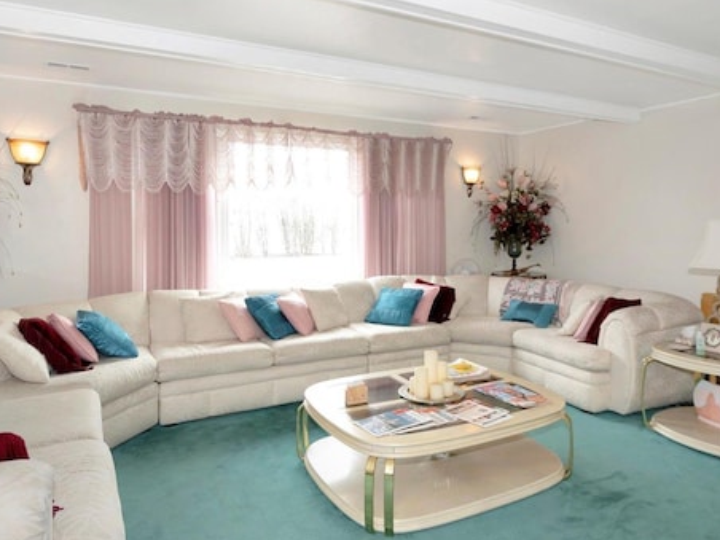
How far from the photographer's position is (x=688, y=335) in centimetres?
356

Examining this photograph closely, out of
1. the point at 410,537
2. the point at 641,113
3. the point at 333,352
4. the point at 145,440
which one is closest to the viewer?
the point at 410,537

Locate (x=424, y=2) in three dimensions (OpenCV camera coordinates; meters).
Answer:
(0.30, -1.26, 2.47)

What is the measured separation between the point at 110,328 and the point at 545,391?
287cm

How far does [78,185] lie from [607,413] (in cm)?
445

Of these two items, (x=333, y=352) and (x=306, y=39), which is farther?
(x=333, y=352)

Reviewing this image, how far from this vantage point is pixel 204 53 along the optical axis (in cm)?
323

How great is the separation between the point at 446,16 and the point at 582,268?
4001mm

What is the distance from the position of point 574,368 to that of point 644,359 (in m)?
0.49

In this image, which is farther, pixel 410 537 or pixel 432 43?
pixel 432 43

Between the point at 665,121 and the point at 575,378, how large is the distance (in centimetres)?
269

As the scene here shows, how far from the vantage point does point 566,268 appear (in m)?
6.01

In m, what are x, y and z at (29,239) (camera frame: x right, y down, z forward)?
(-2.59, -0.24, 4.33)

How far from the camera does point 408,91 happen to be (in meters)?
3.98

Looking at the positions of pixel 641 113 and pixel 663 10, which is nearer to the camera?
pixel 663 10

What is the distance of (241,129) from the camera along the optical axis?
16.1 feet

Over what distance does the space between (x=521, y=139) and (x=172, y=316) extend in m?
4.50

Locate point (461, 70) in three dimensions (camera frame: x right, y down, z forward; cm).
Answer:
(76, -148, 391)

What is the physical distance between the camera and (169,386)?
3.77 metres

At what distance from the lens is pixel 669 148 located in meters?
4.83

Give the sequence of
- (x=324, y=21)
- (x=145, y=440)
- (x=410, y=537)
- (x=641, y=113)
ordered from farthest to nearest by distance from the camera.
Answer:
(x=641, y=113) → (x=145, y=440) → (x=324, y=21) → (x=410, y=537)

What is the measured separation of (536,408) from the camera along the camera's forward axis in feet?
9.10

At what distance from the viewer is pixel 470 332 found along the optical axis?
4761mm
